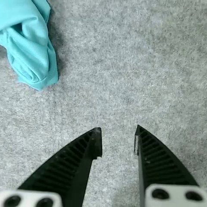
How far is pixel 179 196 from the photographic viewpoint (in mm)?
71

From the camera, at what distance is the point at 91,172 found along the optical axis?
271 millimetres

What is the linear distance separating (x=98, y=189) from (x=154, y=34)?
0.217m

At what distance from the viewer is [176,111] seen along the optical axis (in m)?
0.238

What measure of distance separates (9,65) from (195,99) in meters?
0.222

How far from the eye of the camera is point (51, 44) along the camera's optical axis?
21.4 centimetres

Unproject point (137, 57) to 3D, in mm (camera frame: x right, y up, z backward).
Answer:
(39, 52, -220)

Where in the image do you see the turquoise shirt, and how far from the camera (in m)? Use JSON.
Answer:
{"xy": [23, 39], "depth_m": 0.184}

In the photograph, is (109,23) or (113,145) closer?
(109,23)

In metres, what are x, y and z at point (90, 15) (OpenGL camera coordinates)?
(-0.014, 0.094, -0.210)

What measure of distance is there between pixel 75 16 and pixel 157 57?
10.1cm

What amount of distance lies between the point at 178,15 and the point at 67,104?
160mm

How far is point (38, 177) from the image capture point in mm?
86

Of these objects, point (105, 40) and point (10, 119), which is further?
point (10, 119)

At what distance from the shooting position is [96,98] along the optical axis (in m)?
0.238

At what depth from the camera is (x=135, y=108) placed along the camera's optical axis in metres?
0.239

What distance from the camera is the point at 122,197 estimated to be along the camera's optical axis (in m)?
0.281
